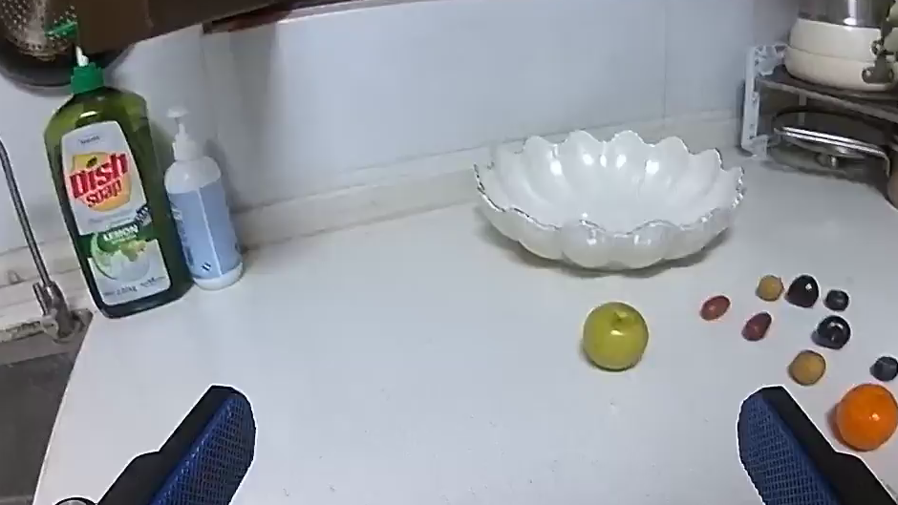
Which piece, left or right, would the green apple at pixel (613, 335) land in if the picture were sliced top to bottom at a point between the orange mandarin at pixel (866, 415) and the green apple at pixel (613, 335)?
Left
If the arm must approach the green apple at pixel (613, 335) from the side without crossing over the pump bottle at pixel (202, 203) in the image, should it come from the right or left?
Right
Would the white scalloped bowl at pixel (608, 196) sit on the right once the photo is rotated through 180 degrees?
No
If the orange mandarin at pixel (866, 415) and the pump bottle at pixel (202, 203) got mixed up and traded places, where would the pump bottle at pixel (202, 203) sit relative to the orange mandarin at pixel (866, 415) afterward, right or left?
Right
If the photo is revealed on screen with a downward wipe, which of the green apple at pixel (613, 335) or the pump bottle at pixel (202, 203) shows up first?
The pump bottle
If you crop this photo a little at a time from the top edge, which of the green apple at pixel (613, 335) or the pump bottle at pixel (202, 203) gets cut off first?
The pump bottle
